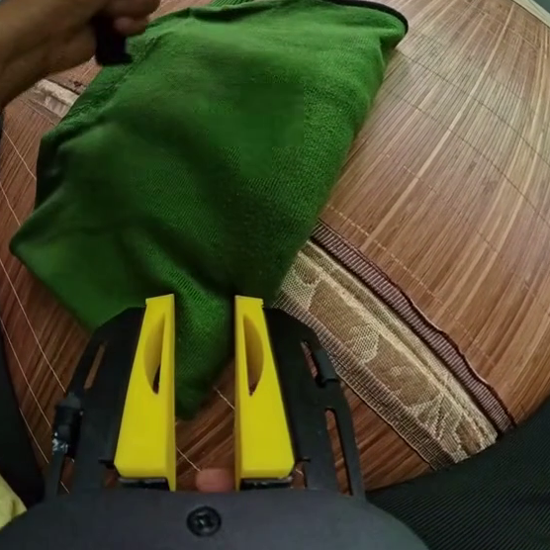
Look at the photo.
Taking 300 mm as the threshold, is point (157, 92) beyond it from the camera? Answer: no
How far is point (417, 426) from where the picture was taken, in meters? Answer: around 0.155 m
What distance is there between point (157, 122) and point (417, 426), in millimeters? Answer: around 268 mm
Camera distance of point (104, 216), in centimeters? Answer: around 17.5 cm
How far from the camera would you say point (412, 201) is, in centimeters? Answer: around 18.4 cm
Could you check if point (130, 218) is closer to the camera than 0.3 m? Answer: yes
